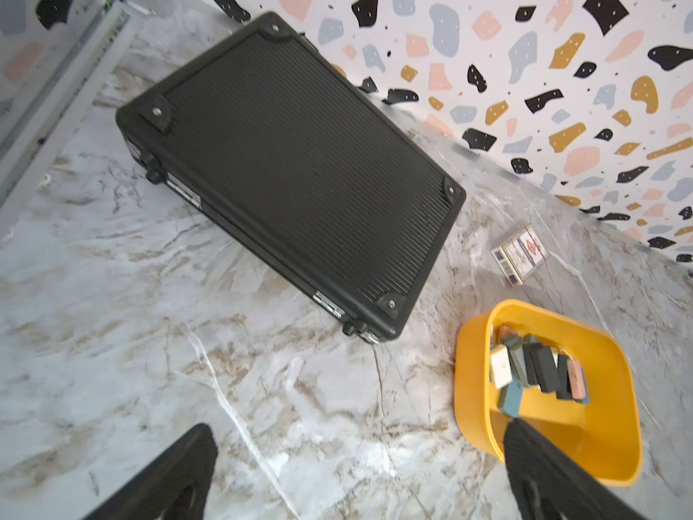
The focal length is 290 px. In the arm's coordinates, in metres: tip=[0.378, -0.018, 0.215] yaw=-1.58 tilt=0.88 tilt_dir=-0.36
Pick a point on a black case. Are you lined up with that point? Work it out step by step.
Black case: pixel (262, 136)
Where the gripper would land if lowered straight down: (276, 399)
Offset right in the picture ≈ -0.042 m
Offset up in the picture ≈ 0.216 m
Picture right, in the arm's axes = (cos(yaw), sin(yaw)) = (cos(-1.58), sin(-1.58)) = (-0.009, -1.000)
Picture up, in the arm's axes = (-sin(yaw), cos(yaw)) = (1.000, -0.009)
Move = offset right × picture right + offset up × picture up = -0.042 × (-0.009, -1.000) + 0.216 × (1.000, -0.009) = (0.216, 0.040) m
Target = tip + move = (0.378, -0.018) + (0.216, 0.040) = (0.594, 0.022) m
Length of the move = √(0.216² + 0.040²) = 0.220 m
Lined up (within 0.02 m)? 0.220 ≥ 0.02, so no
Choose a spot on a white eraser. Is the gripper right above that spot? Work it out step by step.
White eraser: pixel (499, 356)
Where the gripper would land if lowered straight down: (276, 399)
Offset right in the picture ≈ 0.243 m
Offset up in the picture ≈ 0.040 m
Picture right, in the arm's axes = (cos(yaw), sin(yaw)) = (cos(-1.58), sin(-1.58)) = (-0.009, -1.000)
Picture up, in the arm's axes = (-sin(yaw), cos(yaw)) = (1.000, -0.009)
Move = offset right × picture right + offset up × picture up = 0.243 × (-0.009, -1.000) + 0.040 × (1.000, -0.009) = (0.038, -0.243) m
Target = tip + move = (0.378, -0.018) + (0.038, -0.243) = (0.416, -0.261) m
Length of the move = √(0.038² + (-0.243)²) = 0.246 m
Lined up (within 0.02 m)? 0.246 ≥ 0.02, so no
